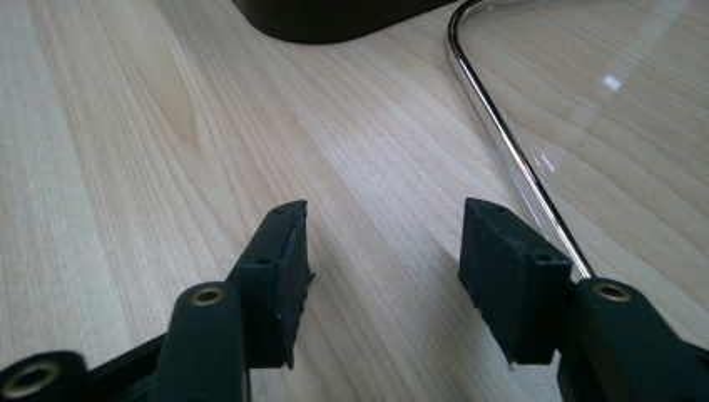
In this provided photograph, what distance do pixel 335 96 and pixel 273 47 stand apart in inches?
1.72

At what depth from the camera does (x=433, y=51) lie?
163 mm

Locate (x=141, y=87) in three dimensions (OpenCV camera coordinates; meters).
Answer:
(-0.090, -0.048, 0.153)

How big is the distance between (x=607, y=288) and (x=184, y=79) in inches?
6.44

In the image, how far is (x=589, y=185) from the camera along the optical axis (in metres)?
0.12

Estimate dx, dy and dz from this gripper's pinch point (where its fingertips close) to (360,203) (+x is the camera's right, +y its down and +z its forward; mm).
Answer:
(-7, -6, 9)

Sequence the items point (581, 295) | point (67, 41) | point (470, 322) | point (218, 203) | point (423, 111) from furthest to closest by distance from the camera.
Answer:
point (67, 41), point (423, 111), point (218, 203), point (470, 322), point (581, 295)

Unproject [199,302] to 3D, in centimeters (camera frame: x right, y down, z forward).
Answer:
(-2.6, 1.7, 6.0)

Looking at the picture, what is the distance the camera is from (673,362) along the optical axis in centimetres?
4.8

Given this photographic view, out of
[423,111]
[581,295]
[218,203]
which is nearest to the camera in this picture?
[581,295]

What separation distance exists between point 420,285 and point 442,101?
0.255 ft

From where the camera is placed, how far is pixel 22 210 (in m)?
0.12

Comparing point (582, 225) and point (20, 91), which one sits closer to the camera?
point (582, 225)

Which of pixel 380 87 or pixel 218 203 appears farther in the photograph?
pixel 380 87

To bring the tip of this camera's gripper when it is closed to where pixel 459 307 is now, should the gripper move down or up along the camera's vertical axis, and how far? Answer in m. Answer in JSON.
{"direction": "down", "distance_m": 0.024}

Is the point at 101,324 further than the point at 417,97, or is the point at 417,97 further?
the point at 417,97

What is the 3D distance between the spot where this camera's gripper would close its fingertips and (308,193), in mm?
28

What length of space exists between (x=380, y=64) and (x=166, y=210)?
104 millimetres

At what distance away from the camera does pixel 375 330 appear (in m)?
0.10

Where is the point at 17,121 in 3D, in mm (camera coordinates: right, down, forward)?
(-134, -32, 144)

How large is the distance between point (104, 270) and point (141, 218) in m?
0.02

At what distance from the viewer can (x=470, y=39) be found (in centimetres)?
16.6

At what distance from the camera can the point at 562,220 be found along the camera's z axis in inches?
4.54

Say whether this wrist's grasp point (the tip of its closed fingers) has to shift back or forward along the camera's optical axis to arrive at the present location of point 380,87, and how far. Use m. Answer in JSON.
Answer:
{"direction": "forward", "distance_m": 0.038}

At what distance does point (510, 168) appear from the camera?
12.7 centimetres

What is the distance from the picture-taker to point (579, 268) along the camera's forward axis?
0.352 feet

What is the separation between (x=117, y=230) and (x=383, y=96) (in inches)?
4.23
